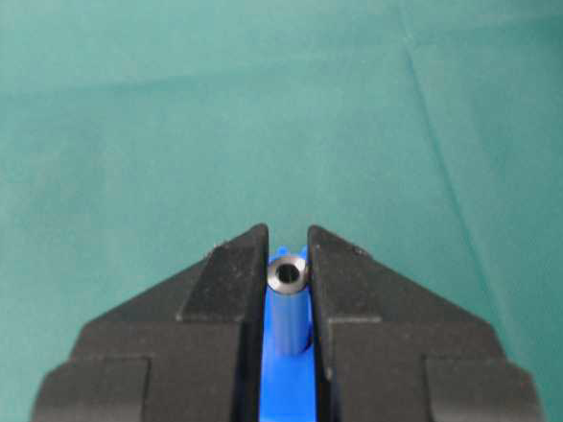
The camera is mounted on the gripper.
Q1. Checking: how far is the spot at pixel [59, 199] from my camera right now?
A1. 28.9cm

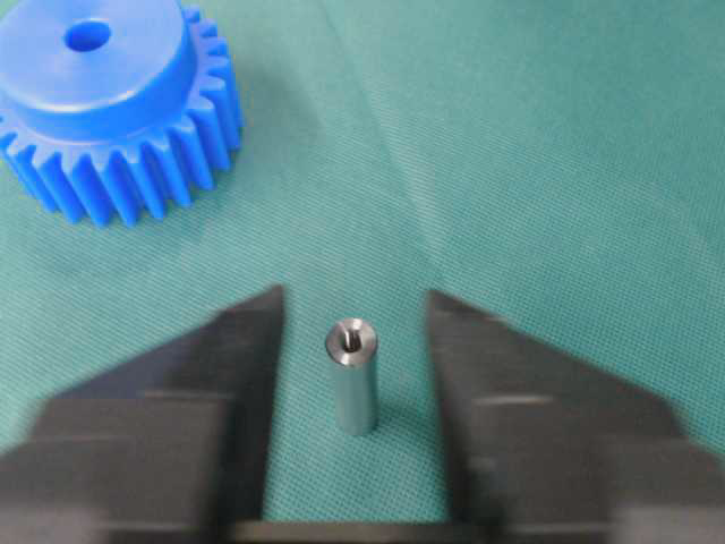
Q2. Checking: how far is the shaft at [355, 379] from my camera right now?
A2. 16.7cm

